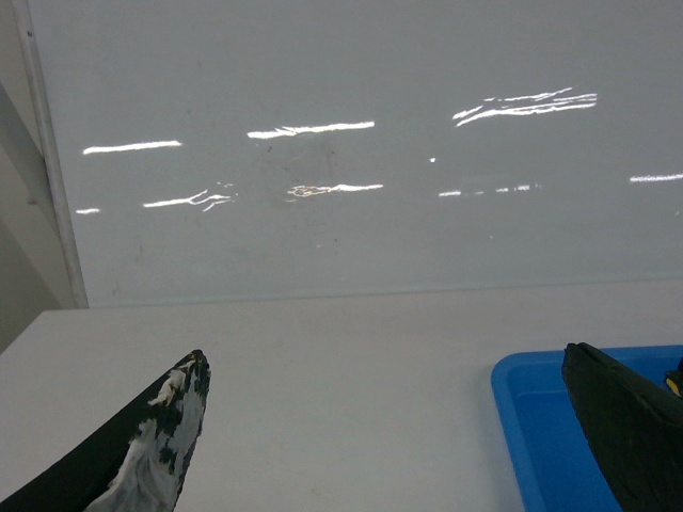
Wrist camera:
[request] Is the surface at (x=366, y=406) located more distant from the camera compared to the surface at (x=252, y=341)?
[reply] No.
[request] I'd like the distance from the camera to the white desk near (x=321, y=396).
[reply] About 42.2cm.
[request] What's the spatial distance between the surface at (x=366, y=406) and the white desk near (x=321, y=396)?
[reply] About 4.7cm.
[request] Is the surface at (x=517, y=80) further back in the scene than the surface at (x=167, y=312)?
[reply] No.
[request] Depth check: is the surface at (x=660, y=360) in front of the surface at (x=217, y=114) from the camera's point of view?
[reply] Yes.
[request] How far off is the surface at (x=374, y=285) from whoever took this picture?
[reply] About 55.8cm.
